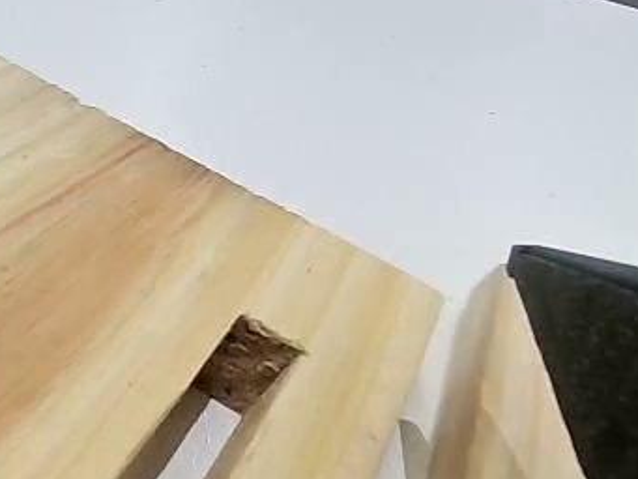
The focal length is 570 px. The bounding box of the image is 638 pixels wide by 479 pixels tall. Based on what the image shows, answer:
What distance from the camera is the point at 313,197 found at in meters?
0.168

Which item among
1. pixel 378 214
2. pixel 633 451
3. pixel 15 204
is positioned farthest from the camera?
pixel 378 214

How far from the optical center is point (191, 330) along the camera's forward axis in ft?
0.314

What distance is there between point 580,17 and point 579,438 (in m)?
0.304

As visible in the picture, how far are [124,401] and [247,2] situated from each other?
199 millimetres

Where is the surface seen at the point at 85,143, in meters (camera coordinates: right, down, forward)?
(-0.051, -0.021, 0.118)

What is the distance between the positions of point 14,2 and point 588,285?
204mm

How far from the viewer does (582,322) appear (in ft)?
0.273

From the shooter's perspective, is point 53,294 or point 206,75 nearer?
point 53,294

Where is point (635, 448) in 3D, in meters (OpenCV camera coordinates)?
(0.036, 0.024, 0.072)

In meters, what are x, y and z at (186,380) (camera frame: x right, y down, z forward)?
(-0.021, 0.023, 0.090)

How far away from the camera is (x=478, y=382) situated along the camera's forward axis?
0.388ft

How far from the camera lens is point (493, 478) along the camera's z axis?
0.341 ft

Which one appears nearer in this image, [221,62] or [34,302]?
[34,302]

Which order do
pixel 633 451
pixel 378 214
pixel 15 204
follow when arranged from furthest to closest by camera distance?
1. pixel 378 214
2. pixel 15 204
3. pixel 633 451

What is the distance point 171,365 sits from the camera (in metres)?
0.091

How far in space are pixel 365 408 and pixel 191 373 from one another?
0.096ft

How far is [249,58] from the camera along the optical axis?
0.211 metres

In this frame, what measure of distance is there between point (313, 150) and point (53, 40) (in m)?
0.097

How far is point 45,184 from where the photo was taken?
0.352ft

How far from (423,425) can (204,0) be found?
0.188 m

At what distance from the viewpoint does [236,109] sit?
0.187 metres
